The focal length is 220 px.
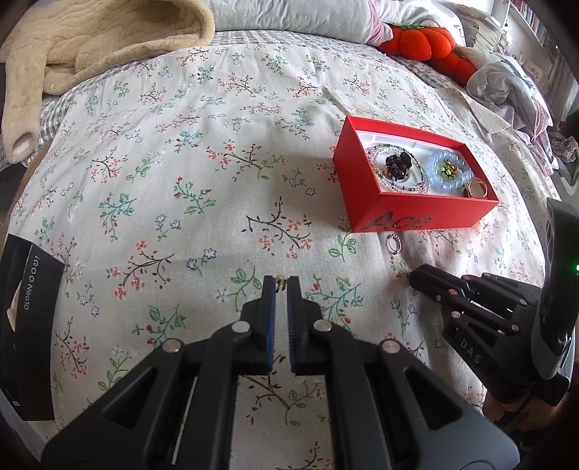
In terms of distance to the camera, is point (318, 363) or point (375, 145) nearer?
point (318, 363)

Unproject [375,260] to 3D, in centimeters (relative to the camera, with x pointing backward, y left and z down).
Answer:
(-17.7, -8.1, 2.8)

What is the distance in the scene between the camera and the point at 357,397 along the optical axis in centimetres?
4.1

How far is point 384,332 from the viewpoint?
146mm

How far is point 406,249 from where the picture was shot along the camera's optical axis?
182mm

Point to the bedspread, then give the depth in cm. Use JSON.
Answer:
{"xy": [180, 180], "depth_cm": 19.6}

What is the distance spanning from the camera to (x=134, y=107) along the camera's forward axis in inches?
11.26

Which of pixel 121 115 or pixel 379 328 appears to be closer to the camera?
pixel 379 328

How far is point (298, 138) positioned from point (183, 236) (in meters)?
0.157

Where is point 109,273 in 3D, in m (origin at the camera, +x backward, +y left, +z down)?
(-0.141, 0.140, 0.037)

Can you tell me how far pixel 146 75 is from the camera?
0.287 meters

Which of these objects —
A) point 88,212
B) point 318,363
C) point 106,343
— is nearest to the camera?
point 318,363

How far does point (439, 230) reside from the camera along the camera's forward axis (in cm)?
19.2

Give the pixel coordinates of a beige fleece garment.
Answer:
[90,47]

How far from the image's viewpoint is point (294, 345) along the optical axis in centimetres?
6.7

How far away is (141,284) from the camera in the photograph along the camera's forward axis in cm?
14.2

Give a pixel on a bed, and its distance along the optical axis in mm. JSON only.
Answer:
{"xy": [216, 173], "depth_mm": 204}

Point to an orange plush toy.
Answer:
[423,43]

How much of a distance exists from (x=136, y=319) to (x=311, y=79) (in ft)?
1.379

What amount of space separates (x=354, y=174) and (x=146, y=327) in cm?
20.2

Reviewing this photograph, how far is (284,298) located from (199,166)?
14.9 cm
